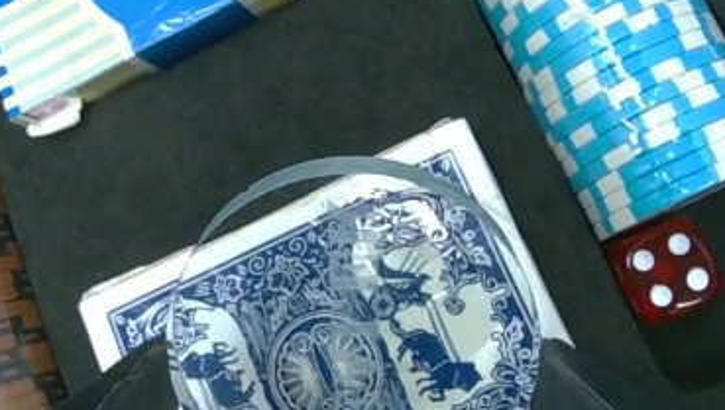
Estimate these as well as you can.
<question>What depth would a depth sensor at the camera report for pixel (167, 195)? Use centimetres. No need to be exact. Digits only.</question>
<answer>19</answer>
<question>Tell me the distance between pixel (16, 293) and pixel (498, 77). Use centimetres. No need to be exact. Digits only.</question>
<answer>11</answer>
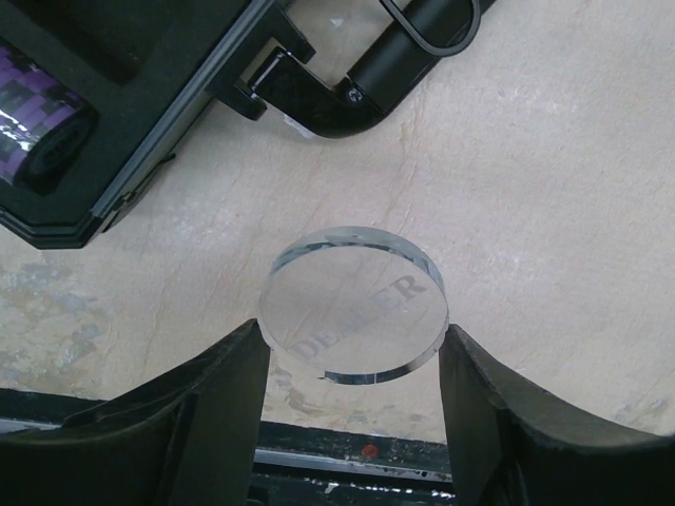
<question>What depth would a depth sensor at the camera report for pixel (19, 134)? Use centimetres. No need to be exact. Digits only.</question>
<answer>15</answer>
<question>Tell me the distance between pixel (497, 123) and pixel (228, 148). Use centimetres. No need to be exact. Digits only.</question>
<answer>13</answer>
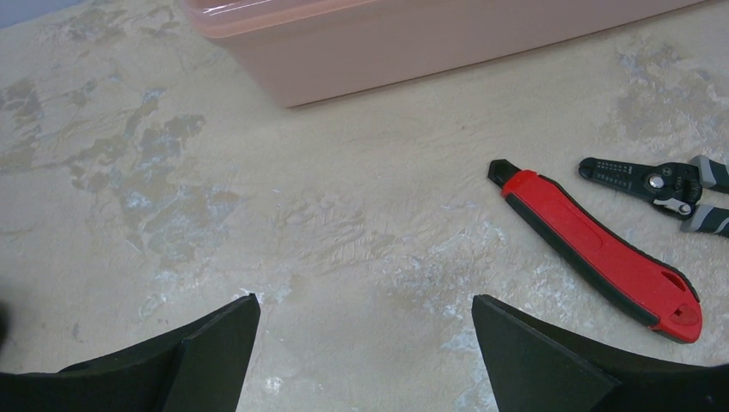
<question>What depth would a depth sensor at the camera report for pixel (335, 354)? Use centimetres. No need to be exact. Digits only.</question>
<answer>26</answer>
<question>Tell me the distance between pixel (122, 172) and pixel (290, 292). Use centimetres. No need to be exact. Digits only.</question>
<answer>19</answer>
